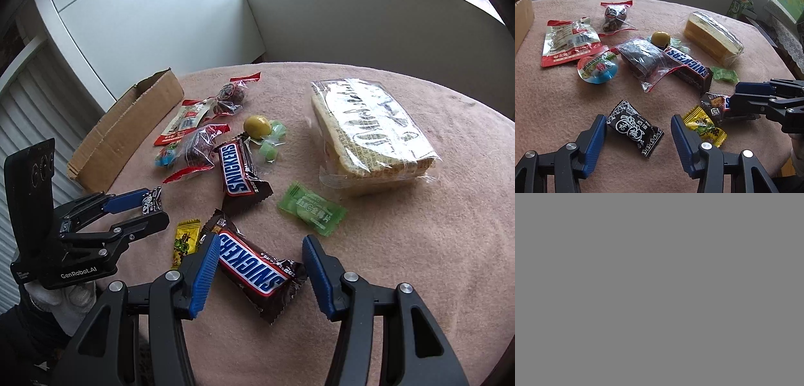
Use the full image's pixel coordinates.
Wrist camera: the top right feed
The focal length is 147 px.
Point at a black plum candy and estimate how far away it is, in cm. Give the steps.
Pixel: (635, 128)
Edge pixels: (612, 109), (657, 146)
Span in pixels = sqrt((657 - 612)^2 + (146 - 109)^2) = 58 px
Physical span: about 4.8 cm
Depth = focal length * physical span / span in pixels = 147 * 4.8 / 58 = 12.2 cm
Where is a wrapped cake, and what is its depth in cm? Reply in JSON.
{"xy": [713, 38], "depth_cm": 20.3}
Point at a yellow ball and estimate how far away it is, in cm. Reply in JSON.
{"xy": [660, 38], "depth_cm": 19.9}
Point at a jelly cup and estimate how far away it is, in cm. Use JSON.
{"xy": [597, 70], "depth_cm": 13.4}
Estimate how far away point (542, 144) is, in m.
0.095
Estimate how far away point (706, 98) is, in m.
0.149
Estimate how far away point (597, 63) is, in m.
0.138
